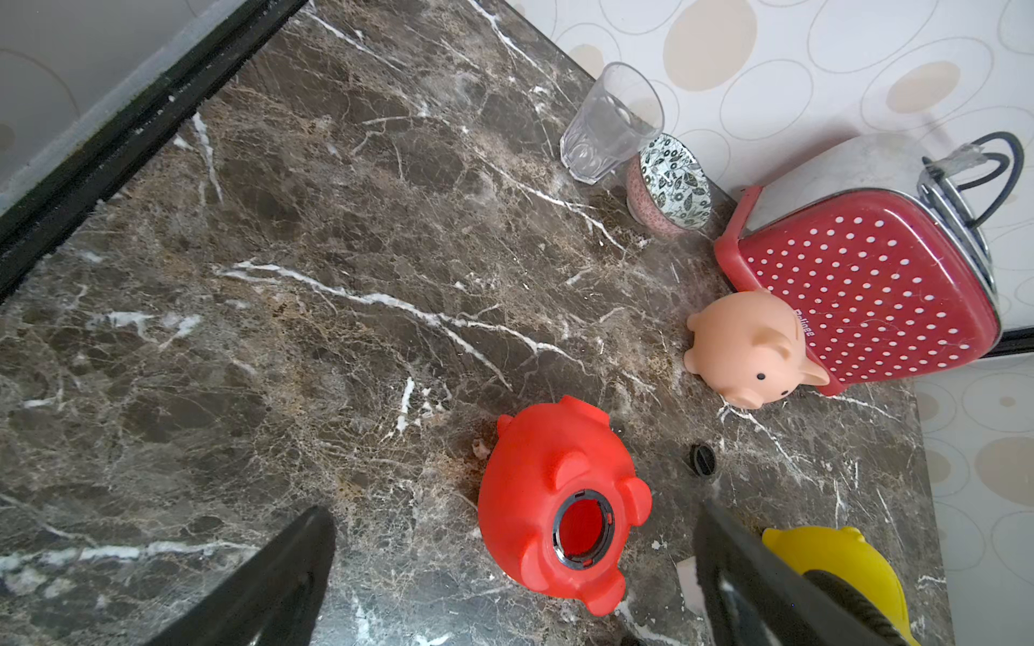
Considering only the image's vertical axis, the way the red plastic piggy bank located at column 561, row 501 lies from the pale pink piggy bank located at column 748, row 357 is down.
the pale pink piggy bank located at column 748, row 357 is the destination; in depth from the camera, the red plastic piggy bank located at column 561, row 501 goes farther
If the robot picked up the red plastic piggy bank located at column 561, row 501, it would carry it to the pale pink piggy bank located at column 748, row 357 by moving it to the right in the frame.
